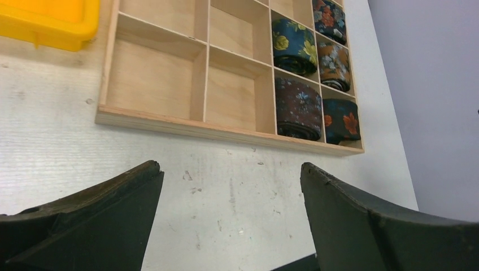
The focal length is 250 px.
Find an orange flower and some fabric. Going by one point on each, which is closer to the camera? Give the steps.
Orange flower: at (349, 121), depth ≈ 43.4 cm
Fabric: at (295, 53), depth ≈ 38.0 cm
Comparison: 38.0 < 43.4
Closer: fabric
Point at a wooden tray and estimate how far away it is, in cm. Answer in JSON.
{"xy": [190, 71], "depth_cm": 35.0}
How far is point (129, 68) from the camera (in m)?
0.30
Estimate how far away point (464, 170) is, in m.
0.60
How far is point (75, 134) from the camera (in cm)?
25.8
